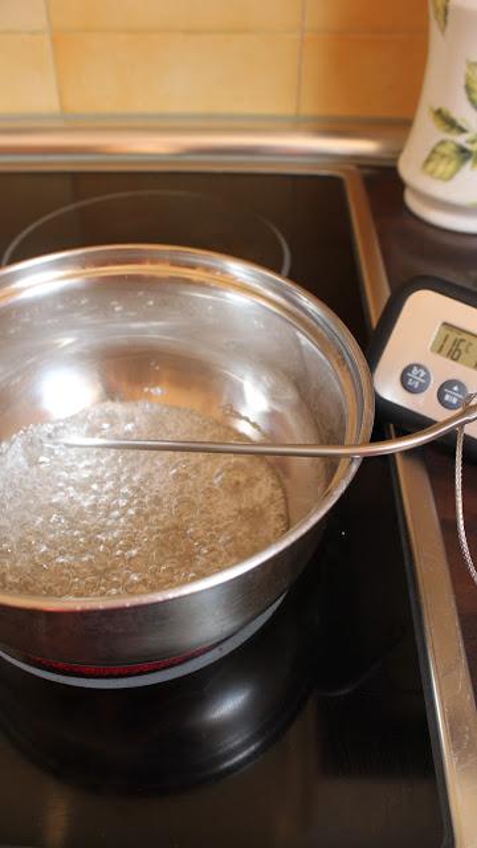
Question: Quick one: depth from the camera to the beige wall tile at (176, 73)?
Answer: about 0.981 metres

